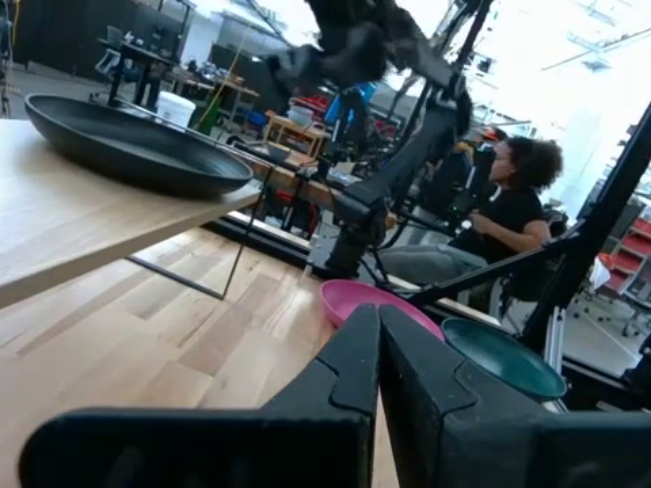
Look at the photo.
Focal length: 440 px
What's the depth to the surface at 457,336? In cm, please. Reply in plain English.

Measured from the camera, the surface at 457,336 is 69.3 centimetres away.

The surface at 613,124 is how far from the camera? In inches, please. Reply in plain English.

The depth of the surface at 613,124 is 173.2 inches.

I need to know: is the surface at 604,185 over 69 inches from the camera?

no

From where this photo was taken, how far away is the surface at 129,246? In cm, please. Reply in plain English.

The surface at 129,246 is at a depth of 26.7 centimetres.

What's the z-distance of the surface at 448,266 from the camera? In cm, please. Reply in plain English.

From the viewpoint of this photo, the surface at 448,266 is 201.6 centimetres away.

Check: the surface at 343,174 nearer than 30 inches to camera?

no

